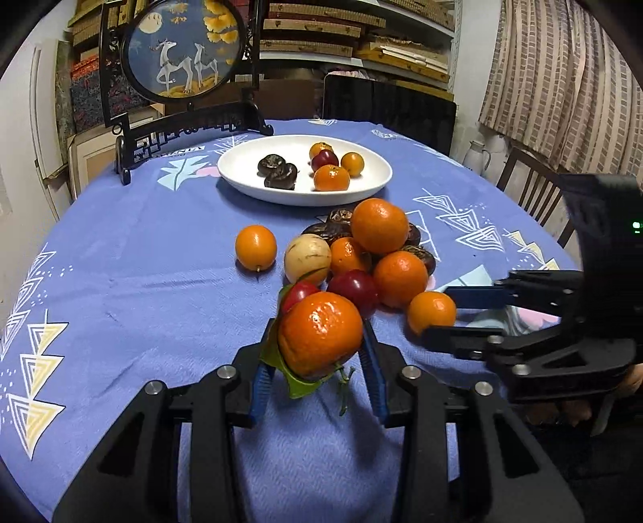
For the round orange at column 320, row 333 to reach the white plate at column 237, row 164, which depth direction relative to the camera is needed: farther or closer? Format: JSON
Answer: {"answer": "farther"}
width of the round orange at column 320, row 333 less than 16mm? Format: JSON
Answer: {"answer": false}
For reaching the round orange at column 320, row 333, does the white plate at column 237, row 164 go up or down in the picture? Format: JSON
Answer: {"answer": "down"}
